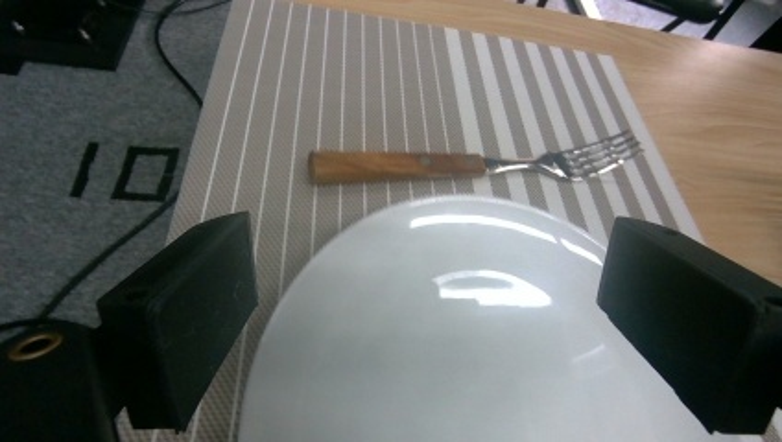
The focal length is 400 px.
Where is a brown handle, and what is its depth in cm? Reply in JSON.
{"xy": [334, 166], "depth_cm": 20.2}
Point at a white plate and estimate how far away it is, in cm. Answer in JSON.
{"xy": [441, 337], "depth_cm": 17.6}
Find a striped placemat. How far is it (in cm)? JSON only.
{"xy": [334, 78], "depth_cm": 25.3}
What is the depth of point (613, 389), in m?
0.180
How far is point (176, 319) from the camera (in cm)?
6.4
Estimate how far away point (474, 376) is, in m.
0.171
